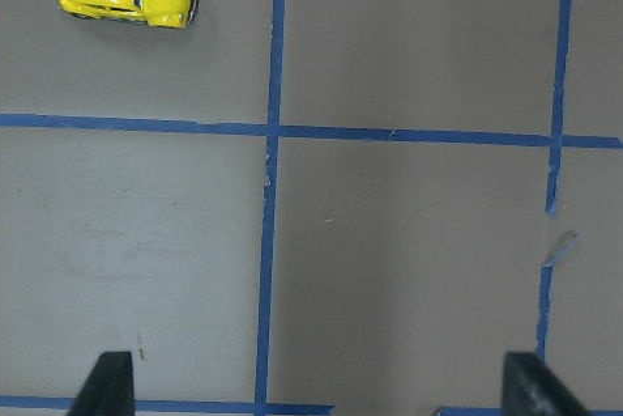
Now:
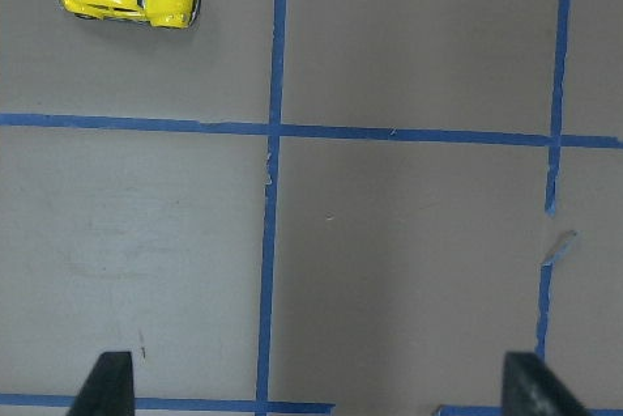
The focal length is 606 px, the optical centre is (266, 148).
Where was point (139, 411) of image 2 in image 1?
[138, 412]
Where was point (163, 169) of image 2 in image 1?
[161, 170]
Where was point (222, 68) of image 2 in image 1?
[220, 68]
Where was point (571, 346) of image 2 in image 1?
[571, 347]
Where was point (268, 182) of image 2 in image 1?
[267, 183]
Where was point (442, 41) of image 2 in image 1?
[442, 40]
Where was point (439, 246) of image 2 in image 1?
[439, 247]
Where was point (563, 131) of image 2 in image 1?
[564, 131]
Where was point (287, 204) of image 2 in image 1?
[286, 205]
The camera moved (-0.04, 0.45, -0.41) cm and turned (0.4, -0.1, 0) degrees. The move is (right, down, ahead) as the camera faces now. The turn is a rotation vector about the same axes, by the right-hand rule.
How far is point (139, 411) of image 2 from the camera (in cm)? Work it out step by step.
In image 1: (138, 412)
Lens distortion: small
Without the rotation = (138, 412) rotated by (-0.4, 0.1, 0) degrees = (139, 417)
Parallax in y = 417 − 411 = 6 px, too small to triangulate
Estimated depth ≈ 52.1 cm
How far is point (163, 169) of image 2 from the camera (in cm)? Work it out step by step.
In image 1: (161, 170)
Lens distortion: small
Without the rotation = (161, 170) rotated by (-0.4, 0.1, 0) degrees = (162, 174)
Parallax in y = 174 − 169 = 5 px, too small to triangulate
Estimated depth ≈ 51.2 cm
